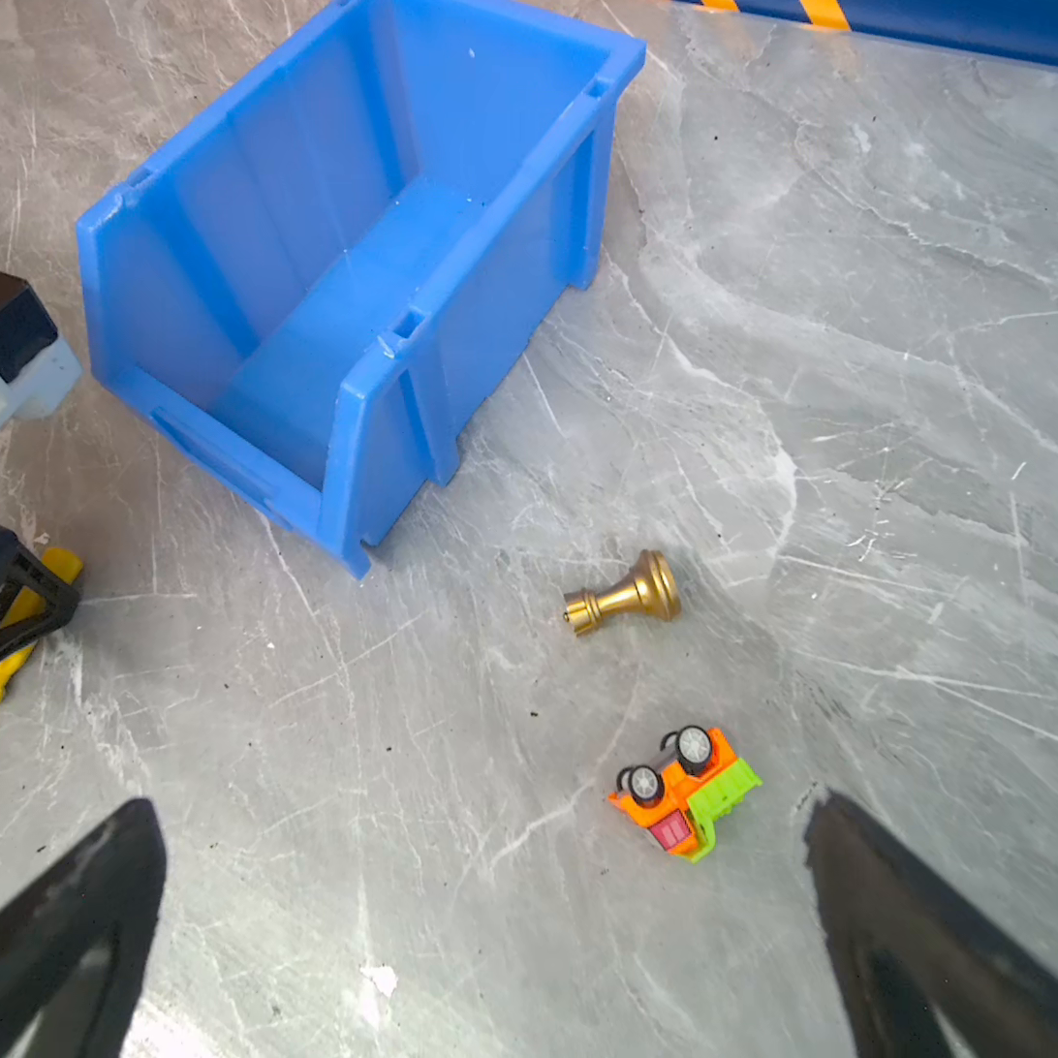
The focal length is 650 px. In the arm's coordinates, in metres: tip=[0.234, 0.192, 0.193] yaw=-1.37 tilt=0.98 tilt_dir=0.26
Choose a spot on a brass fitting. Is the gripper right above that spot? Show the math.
Brass fitting: at (645, 591)
Where the gripper would land: (526, 836)
Gap right in the image ≈ 0.052 m
Gap up in the image ≈ 0.082 m
Image right, in the arm's axes = (cos(yaw), sin(yaw)) = (cos(-1.37), sin(-1.37)) = (0.199, -0.980)
Image up, in the arm's axes = (-sin(yaw), cos(yaw)) = (0.980, 0.199)
Move = gap right × image right + gap up × image up = 0.052 × (0.199, -0.980) + 0.082 × (0.980, 0.199) = (0.091, -0.035) m
New position = tip + move = (0.234, 0.192) + (0.091, -0.035) = (0.325, 0.157) m
Distance to move = √(0.091² + (-0.035)²) = 0.097 m
Lined up (within 0.02 m)? 0.097 ≥ 0.02, so no
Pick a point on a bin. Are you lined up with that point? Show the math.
Bin: at (328, 264)
Where the gripper would land: (526, 836)
Gap right in the image ≈ -0.106 m
Gap up in the image ≈ 0.282 m
Image right, in the arm's axes = (cos(yaw), sin(yaw)) = (cos(-1.37), sin(-1.37)) = (0.199, -0.980)
Image up, in the arm's axes = (-sin(yaw), cos(yaw)) = (0.980, 0.199)
Move = gap right × image right + gap up × image up = -0.106 × (0.199, -0.980) + 0.282 × (0.980, 0.199) = (0.255, 0.160) m
New position = tip + move = (0.234, 0.192) + (0.255, 0.160) = (0.489, 0.352) m
Distance to move = √(0.255² + 0.160²) = 0.301 m
Lined up (within 0.02 m)? 0.301 ≥ 0.02, so no
